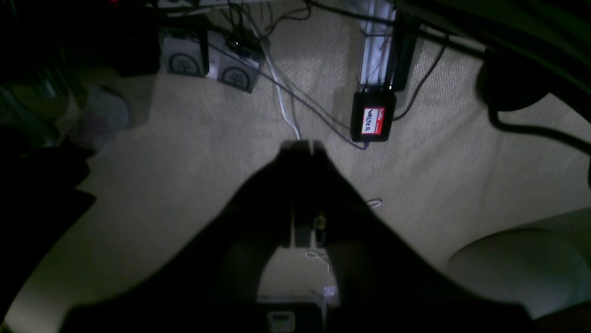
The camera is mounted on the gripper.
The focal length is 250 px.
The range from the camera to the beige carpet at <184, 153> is 75 centimetres.
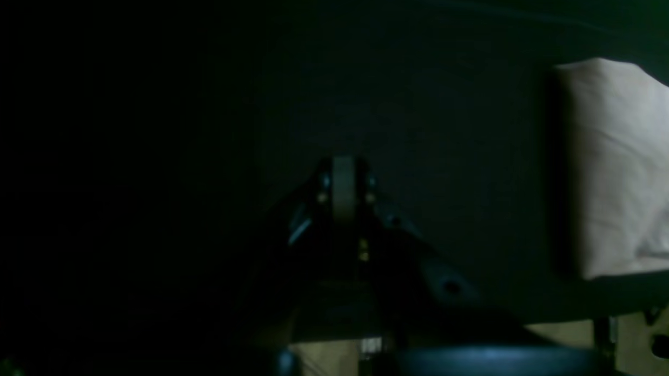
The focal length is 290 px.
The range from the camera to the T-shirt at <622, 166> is 22 centimetres.
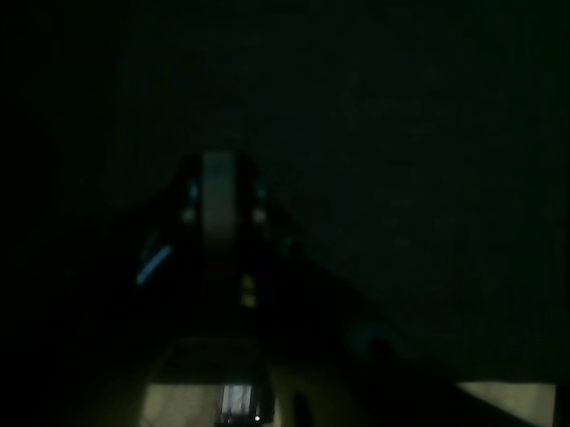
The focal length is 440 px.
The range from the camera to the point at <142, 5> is 14 centimetres.
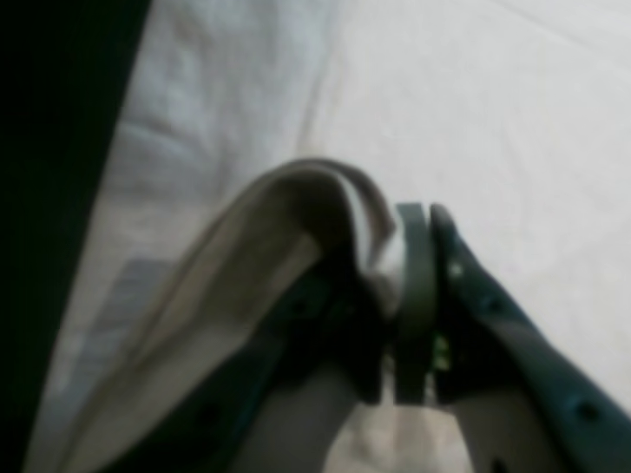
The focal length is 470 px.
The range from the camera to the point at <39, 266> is 15 centimetres.
